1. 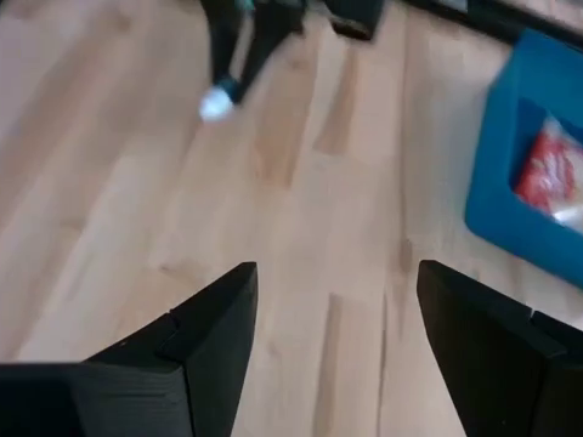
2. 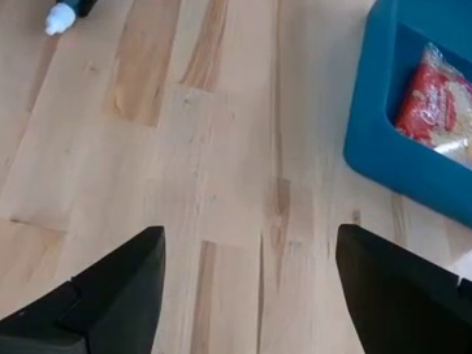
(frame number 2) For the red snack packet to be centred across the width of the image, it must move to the left.
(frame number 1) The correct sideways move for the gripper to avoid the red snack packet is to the left.
